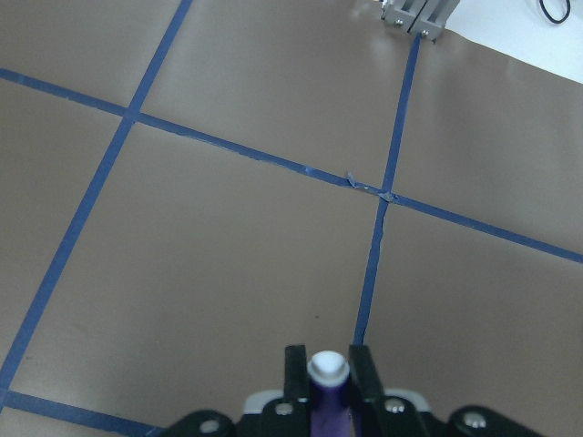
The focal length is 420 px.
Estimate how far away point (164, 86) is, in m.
0.398
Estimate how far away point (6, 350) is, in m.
0.296
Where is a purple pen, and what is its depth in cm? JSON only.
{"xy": [329, 369], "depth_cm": 13.7}
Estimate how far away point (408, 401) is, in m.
0.111
